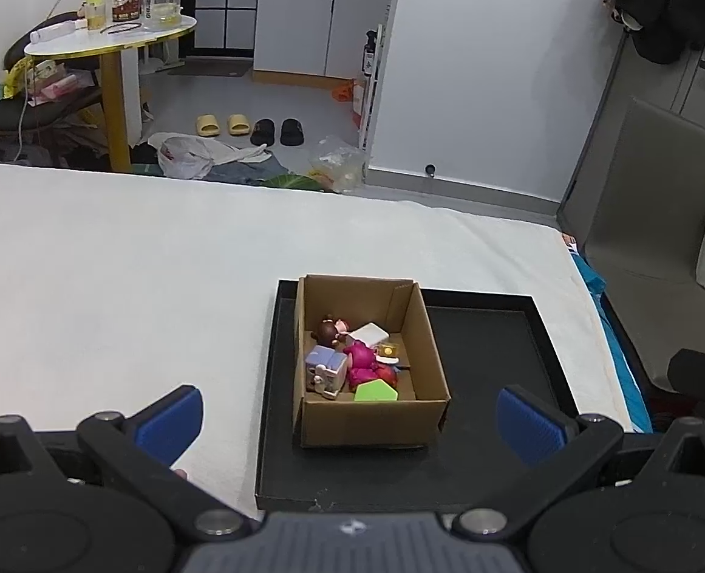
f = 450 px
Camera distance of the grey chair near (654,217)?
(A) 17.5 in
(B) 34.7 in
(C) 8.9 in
(B)
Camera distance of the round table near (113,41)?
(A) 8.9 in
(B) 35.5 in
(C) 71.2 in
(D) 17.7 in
(B)
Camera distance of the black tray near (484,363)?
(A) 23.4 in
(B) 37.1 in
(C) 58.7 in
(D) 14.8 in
(A)
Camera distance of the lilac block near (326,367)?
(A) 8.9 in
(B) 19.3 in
(B)
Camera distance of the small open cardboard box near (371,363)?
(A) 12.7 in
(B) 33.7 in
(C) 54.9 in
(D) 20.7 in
(D)
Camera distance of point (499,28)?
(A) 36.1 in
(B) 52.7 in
(B)
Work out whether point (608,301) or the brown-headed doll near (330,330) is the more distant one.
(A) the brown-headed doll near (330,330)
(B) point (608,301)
(B)
